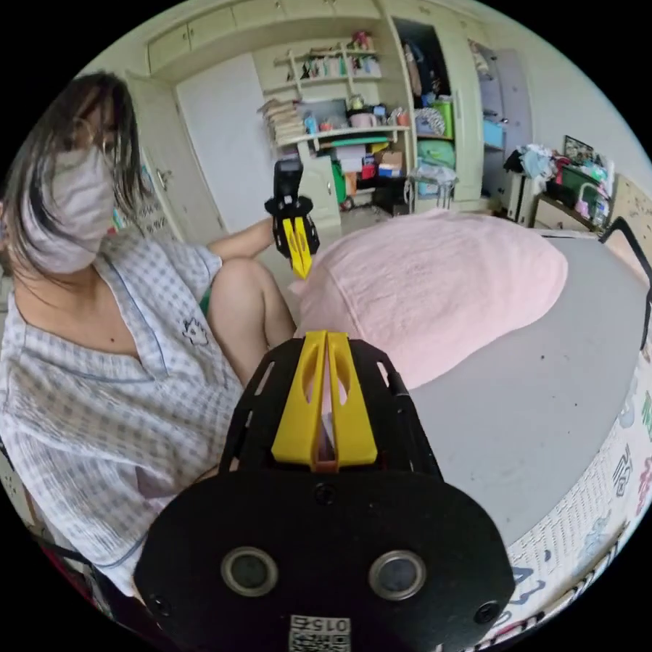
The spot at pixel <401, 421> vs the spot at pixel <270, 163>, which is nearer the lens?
the spot at pixel <401, 421>
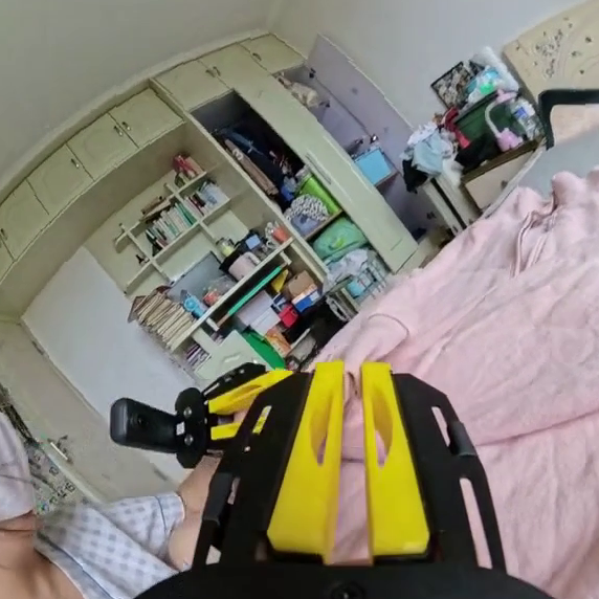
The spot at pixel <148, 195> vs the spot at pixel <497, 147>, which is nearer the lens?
the spot at pixel <497, 147>
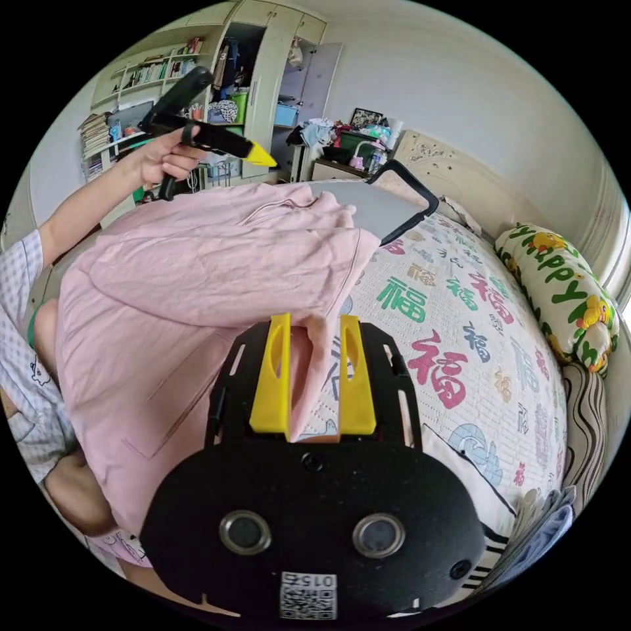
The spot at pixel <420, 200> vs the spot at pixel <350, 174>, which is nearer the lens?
the spot at pixel <420, 200>
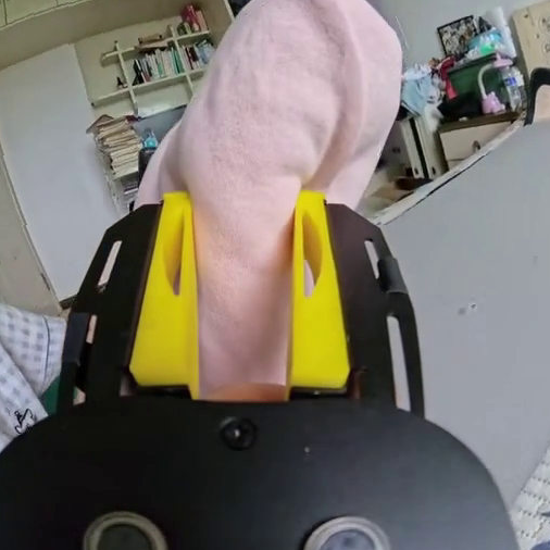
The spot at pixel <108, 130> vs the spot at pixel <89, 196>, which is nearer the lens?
the spot at pixel <108, 130>
